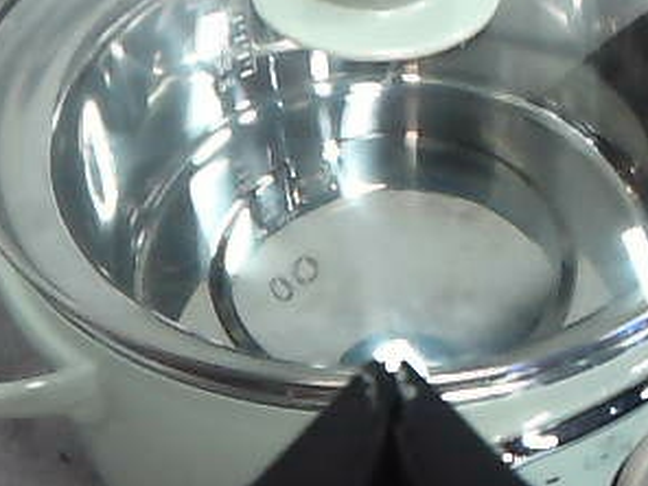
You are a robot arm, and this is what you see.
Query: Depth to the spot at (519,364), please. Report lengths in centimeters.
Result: 23.0 cm
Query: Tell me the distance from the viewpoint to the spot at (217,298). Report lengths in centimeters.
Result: 34.3 cm
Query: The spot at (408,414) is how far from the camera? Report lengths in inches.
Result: 4.4 in
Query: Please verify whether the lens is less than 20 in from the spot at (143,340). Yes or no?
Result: Yes
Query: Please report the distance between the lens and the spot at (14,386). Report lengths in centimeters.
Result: 25.8 cm
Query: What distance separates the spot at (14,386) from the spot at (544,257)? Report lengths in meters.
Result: 0.178 m
